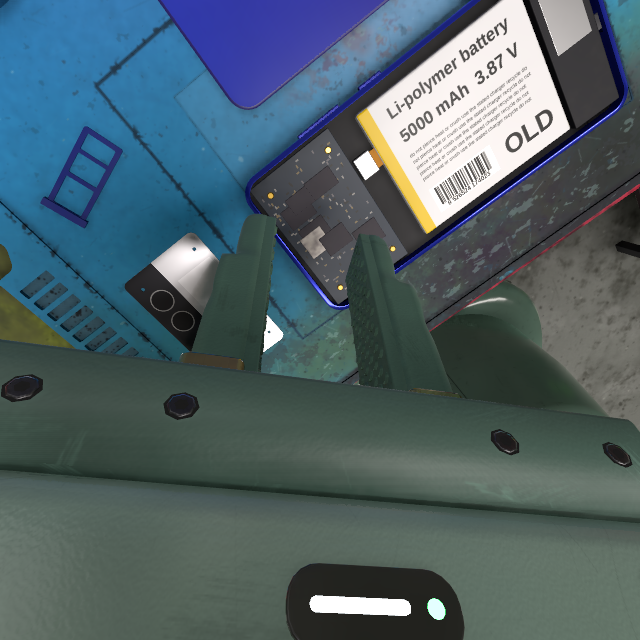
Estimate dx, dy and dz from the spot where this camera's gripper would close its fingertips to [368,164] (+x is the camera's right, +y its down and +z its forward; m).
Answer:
(0.024, -0.042, 0.030)

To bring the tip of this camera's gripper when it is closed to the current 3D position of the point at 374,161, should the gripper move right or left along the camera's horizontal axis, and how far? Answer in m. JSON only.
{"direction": "right", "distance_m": 0.026}

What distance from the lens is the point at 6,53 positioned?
0.495 feet

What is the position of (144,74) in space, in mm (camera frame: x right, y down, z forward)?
(-68, -94, 160)

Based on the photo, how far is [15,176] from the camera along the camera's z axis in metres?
0.167

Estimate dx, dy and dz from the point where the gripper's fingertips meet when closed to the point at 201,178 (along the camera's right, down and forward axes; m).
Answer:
(-0.048, -0.035, 0.027)

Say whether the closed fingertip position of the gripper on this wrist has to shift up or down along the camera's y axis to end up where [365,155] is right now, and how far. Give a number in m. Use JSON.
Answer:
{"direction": "up", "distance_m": 0.045}

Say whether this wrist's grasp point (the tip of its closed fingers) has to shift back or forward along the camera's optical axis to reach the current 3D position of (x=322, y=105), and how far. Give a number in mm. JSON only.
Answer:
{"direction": "forward", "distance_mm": 24}

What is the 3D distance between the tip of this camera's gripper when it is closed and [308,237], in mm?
41

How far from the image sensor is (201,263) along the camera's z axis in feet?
0.628

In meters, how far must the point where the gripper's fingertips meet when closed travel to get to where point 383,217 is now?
0.057

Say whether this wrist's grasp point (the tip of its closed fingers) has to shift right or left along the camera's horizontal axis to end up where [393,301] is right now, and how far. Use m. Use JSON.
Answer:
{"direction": "right", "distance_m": 0.023}

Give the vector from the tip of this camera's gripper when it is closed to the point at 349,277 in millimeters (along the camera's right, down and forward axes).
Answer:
(13, 10, -2)

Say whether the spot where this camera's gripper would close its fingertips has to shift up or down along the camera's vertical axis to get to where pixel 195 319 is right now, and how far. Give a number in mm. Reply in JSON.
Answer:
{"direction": "down", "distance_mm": 25}

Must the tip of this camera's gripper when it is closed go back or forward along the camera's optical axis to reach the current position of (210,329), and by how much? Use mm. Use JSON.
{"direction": "back", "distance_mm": 60}

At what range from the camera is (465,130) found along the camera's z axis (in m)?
0.180

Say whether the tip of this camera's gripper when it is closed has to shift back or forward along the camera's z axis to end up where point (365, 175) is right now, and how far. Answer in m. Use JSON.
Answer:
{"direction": "forward", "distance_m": 0.032}
